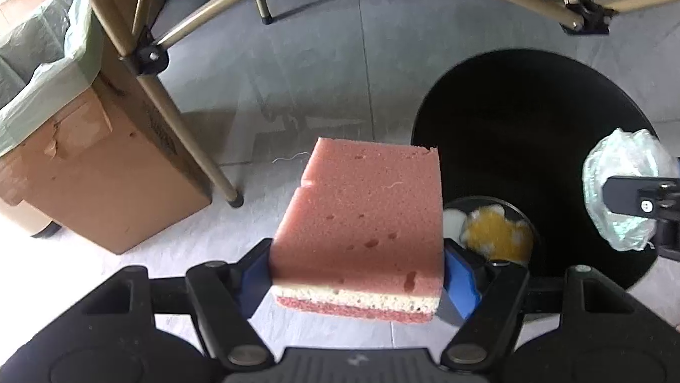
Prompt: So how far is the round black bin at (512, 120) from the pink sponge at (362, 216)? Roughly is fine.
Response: 10 inches.

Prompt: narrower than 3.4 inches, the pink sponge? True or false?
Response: True.

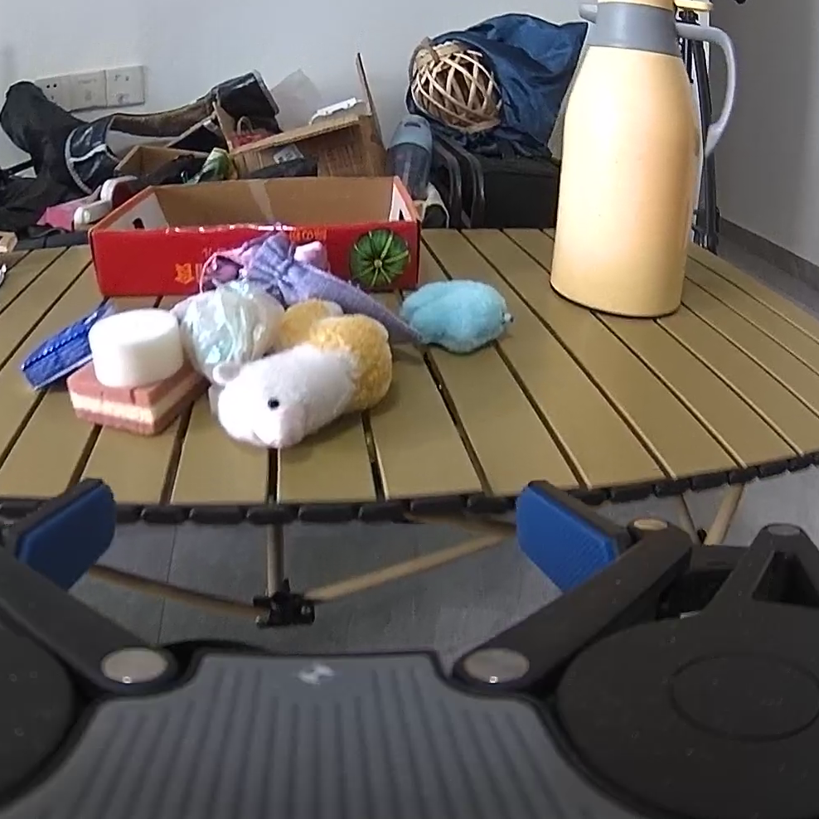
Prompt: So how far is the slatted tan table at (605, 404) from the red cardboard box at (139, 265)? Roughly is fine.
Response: 18 inches.

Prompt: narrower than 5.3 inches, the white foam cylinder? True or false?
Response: True.

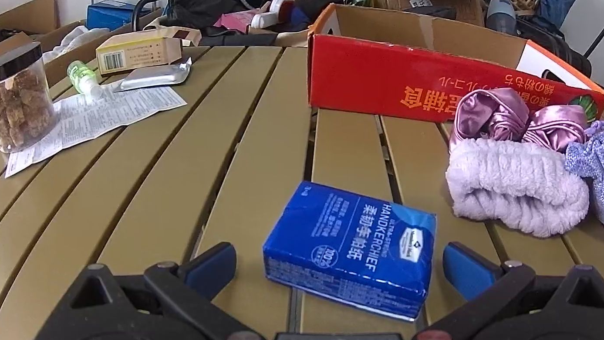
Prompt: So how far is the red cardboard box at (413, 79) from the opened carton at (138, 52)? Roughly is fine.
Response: 14 inches.

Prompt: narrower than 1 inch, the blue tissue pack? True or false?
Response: False.

